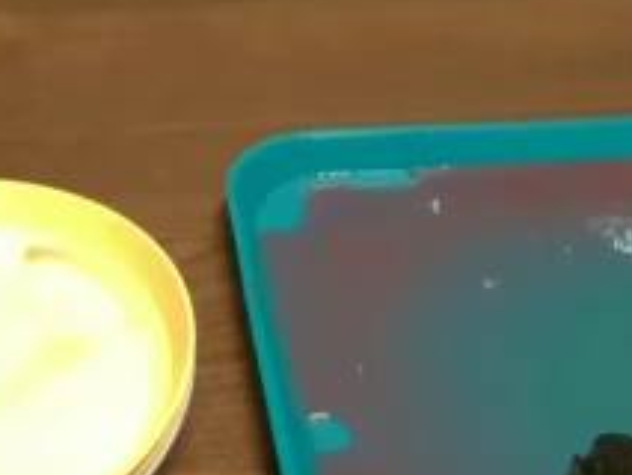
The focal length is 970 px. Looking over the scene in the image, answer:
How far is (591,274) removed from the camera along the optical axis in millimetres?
397

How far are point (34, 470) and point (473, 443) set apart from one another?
0.446 ft

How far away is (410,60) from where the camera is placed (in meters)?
0.548

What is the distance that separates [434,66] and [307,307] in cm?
22.1

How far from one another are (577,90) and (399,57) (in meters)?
0.092

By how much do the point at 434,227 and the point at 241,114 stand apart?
126mm

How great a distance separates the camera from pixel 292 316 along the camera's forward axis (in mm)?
363

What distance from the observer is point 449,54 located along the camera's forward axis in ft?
1.816

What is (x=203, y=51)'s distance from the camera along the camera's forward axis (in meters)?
0.544

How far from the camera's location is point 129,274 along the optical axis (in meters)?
0.347

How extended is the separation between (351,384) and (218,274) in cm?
7.5

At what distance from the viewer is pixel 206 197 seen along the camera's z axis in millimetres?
426

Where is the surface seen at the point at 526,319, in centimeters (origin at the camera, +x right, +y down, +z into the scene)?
(7.2, 2.8, 37.3)

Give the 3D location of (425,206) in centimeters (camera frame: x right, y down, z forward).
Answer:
(4.4, -1.4, 42.5)

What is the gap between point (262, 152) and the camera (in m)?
0.425

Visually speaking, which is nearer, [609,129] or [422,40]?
[609,129]

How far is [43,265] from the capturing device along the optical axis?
355 mm

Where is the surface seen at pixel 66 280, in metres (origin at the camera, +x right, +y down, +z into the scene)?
(-0.092, 0.016, 0.350)

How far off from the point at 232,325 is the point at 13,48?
26.7 centimetres
